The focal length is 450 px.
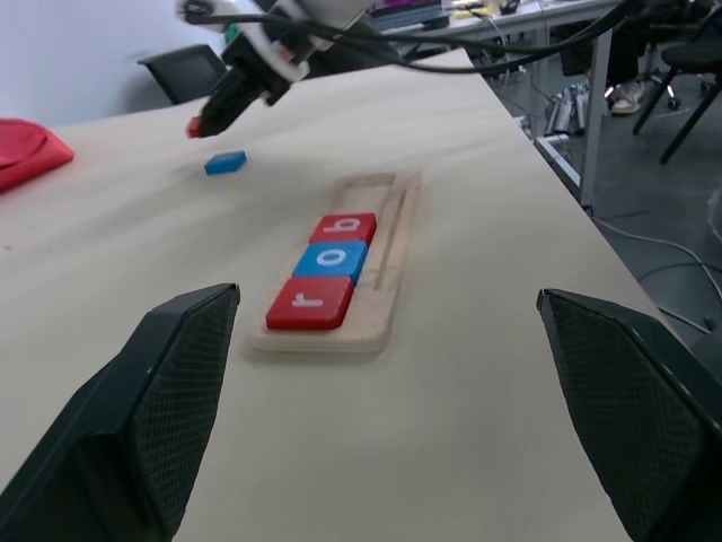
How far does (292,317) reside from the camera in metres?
0.176

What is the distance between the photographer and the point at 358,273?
20.0cm

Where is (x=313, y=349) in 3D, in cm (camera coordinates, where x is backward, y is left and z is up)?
(-17.4, 1.9, -3.0)

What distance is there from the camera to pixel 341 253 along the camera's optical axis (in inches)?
8.38

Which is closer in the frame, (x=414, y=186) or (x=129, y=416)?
(x=129, y=416)

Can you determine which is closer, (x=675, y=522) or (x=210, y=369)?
(x=675, y=522)

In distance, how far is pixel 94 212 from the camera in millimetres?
363

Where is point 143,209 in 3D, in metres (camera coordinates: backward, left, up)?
(-0.347, 0.171, 0.049)

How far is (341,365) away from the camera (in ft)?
0.548

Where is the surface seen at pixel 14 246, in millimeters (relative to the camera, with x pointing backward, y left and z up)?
(-330, 261, 19)

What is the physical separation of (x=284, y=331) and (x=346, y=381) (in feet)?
0.115

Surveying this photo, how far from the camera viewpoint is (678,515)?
0.060 meters

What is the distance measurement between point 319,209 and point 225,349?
205mm

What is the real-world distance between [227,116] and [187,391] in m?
0.363

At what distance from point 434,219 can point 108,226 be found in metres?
0.244

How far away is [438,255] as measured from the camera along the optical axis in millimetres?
219

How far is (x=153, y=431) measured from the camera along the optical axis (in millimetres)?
61

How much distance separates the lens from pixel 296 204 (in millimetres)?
301

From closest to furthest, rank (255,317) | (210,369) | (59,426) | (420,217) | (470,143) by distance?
1. (59,426)
2. (210,369)
3. (255,317)
4. (420,217)
5. (470,143)

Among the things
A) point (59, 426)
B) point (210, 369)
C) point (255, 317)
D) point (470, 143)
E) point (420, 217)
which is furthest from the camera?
point (470, 143)

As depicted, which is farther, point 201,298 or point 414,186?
point 414,186

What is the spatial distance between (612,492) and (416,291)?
0.128 metres

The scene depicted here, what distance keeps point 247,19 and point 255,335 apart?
0.775ft
